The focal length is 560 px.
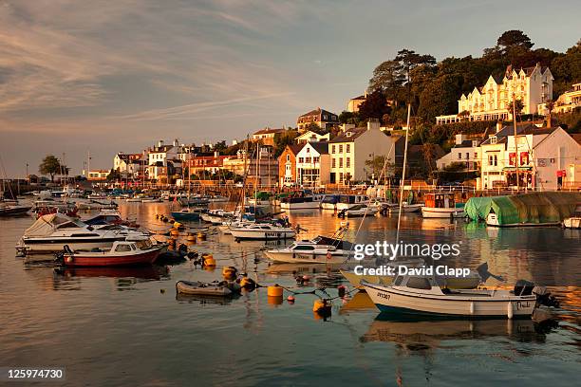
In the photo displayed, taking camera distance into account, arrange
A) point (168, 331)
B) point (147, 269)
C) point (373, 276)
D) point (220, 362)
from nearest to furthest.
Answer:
1. point (220, 362)
2. point (168, 331)
3. point (373, 276)
4. point (147, 269)

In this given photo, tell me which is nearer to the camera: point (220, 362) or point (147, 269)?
point (220, 362)

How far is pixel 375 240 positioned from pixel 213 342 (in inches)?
1538

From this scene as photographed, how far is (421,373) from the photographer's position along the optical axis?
73.6 ft

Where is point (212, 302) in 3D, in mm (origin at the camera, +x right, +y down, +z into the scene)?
(-4702, 6526, 33375)

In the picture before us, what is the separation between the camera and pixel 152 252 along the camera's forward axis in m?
45.7

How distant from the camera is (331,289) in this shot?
36438 mm

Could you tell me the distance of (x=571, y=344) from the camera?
25.4m

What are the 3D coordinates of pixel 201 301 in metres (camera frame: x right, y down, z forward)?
(-5.37, 6.52, 33.62)

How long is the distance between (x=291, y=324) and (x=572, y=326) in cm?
1419

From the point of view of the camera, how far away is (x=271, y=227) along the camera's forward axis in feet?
204

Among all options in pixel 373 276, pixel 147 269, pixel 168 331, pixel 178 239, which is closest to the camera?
pixel 168 331

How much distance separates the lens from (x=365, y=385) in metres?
21.2

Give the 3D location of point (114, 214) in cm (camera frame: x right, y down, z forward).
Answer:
(-2530, 307, 7988)

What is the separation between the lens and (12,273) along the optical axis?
43406 millimetres

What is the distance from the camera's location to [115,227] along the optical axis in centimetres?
5684

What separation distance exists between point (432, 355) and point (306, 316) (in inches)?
314

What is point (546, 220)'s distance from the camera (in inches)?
3024

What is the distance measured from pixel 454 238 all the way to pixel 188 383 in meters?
49.7

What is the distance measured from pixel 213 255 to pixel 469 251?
24635 mm

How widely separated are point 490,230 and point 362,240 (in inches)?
845

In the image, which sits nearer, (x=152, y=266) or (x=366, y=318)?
(x=366, y=318)

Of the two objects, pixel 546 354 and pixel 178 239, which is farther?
pixel 178 239
